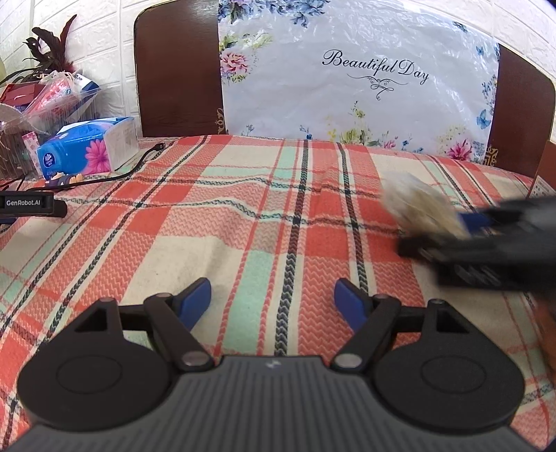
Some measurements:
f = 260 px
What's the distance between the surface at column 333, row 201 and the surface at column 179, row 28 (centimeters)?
36.6 cm
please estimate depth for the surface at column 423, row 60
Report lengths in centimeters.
28.9 cm
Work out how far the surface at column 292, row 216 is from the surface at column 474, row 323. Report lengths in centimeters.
16.4 cm
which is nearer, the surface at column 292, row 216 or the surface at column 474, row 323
The surface at column 474, row 323
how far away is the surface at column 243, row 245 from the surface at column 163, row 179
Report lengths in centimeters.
14.2 cm
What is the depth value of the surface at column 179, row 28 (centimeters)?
31.0 cm
